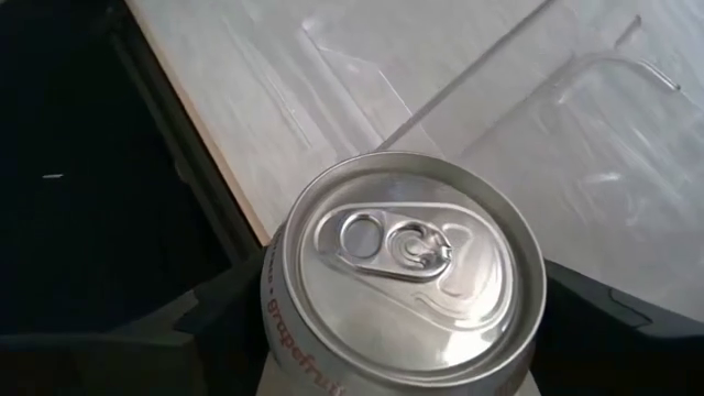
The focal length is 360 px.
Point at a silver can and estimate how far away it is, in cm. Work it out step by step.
Pixel: (404, 273)
Edges: (263, 273), (545, 273)
Size in pixels = 545 - 263 = 282 px
Actual size ≈ 6.3 cm
Distance from the camera = focal length * actual size / size in pixels = 360 * 6.3 / 282 = 8.0 cm
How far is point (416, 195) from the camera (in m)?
0.087
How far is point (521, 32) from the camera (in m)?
0.198
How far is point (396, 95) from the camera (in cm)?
21.1
